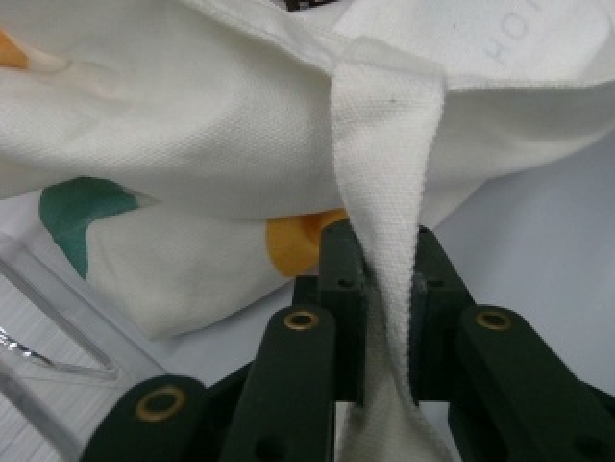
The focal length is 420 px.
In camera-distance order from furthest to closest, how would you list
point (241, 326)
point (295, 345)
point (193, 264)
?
1. point (241, 326)
2. point (193, 264)
3. point (295, 345)

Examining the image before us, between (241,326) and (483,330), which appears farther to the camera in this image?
(241,326)

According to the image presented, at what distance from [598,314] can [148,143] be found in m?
0.134

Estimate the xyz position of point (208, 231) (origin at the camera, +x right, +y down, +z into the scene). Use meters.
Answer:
(-0.027, 0.000, 0.114)

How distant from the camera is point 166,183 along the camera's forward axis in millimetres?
87

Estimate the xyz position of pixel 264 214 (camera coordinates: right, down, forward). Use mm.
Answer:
(-10, -4, 101)

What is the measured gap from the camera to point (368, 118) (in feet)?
0.223

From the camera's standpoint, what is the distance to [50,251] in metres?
0.182

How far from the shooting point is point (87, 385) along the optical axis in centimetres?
15.2

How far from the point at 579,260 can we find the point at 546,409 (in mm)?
101

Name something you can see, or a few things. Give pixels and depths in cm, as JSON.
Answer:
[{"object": "bag", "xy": [162, 164], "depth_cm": 8.2}]

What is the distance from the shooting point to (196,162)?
8.2 cm

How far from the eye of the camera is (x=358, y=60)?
70mm

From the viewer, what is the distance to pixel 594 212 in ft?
0.446

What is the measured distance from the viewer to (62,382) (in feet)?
0.509

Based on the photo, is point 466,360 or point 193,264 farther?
point 193,264

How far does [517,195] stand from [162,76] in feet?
0.398

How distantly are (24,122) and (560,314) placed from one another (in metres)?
0.148
